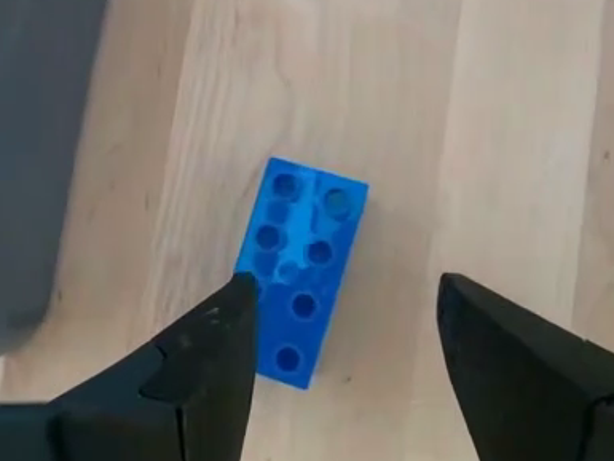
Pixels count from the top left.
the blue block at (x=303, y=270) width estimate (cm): 3
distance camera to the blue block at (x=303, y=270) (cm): 15
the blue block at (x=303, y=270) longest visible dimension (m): 0.06
